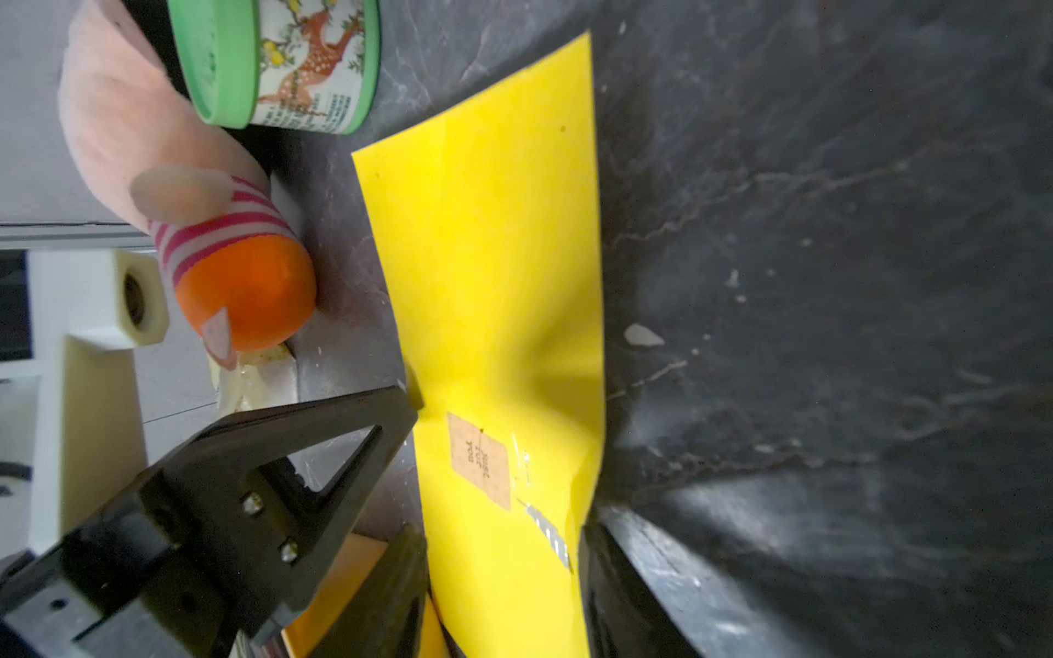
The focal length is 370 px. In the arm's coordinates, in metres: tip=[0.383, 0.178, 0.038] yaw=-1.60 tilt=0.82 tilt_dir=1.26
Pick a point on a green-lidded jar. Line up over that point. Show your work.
Green-lidded jar: at (279, 62)
Spot straight below the gripper: (568, 494)
Offset right in the picture ≈ -0.095 m
Offset up in the picture ≈ 0.120 m
Picture right, in the arm's axes = (cos(yaw), sin(yaw)) = (cos(-1.60), sin(-1.60)) = (-0.029, -1.000)
Picture up, in the arm's axes = (-sin(yaw), cos(yaw)) = (1.000, -0.029)
Move = offset right × picture right + offset up × picture up = -0.095 × (-0.029, -1.000) + 0.120 × (1.000, -0.029) = (0.123, 0.092) m
Goal = tip + move = (0.383, 0.178) + (0.123, 0.092) = (0.506, 0.270) m
Length of the move = √(0.123² + 0.092²) = 0.154 m
Lined up before moving (within 0.02 m)? 0.154 ≥ 0.02, so no
